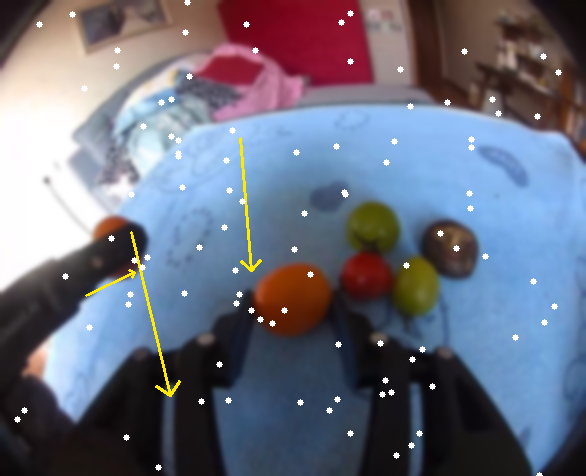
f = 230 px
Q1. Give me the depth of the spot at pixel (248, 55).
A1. 138.1cm

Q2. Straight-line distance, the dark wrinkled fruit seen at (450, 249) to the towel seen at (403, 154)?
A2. 13.2cm

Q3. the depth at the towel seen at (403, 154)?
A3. 19.7cm

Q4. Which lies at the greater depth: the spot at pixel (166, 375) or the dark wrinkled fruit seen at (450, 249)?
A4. the dark wrinkled fruit seen at (450, 249)

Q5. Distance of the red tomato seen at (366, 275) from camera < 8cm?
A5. no

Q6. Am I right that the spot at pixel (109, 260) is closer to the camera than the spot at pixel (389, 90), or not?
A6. yes

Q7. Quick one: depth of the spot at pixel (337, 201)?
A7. 17.5cm

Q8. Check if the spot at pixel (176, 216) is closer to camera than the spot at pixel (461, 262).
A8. no

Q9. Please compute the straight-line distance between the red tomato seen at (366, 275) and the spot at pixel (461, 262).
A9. 5.9cm

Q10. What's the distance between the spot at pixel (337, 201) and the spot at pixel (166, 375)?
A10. 16.2cm

